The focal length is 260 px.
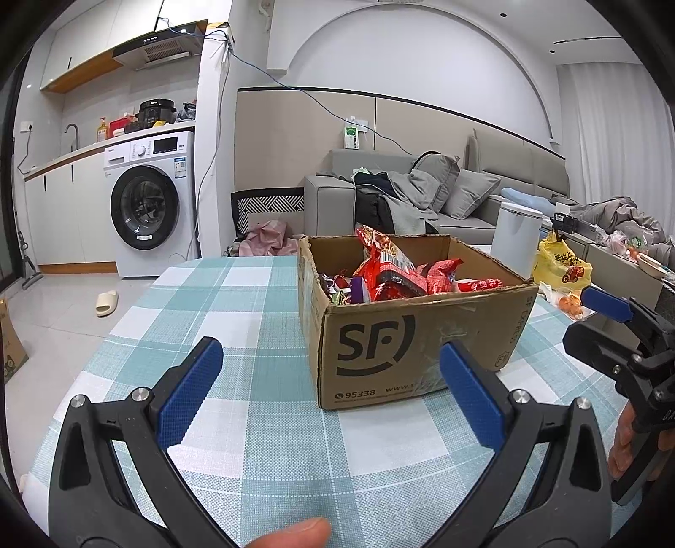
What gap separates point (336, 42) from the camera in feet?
5.806

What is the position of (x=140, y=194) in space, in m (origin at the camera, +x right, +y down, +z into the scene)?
(-1.461, -0.550, 1.543)

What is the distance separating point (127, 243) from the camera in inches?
60.02

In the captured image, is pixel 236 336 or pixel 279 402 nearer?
pixel 279 402

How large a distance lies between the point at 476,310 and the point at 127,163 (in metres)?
2.142

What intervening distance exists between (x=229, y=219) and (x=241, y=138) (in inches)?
29.16

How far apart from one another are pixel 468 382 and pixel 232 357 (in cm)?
30.4

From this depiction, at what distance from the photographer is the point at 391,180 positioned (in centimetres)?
185.6

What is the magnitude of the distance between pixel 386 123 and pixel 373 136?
19.4 centimetres

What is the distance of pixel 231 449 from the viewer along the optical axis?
18.6 centimetres

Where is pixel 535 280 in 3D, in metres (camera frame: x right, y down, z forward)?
(0.818, 0.057, 0.805)

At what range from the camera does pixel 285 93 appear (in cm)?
190.2

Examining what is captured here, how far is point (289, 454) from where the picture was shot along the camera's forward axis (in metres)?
0.191

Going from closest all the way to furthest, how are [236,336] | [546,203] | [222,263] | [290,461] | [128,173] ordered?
[290,461] → [236,336] → [222,263] → [128,173] → [546,203]

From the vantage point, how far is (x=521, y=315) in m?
0.238

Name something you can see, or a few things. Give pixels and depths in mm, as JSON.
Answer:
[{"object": "washing machine", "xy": [148, 207], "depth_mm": 1586}, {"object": "teal-and-white checked table", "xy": [253, 422], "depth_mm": 223}, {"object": "grey sofa", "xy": [464, 228], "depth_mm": 1681}, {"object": "brown SF cardboard box", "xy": [405, 350], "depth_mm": 221}]

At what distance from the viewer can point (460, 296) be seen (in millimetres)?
210

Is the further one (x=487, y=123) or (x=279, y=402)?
(x=487, y=123)
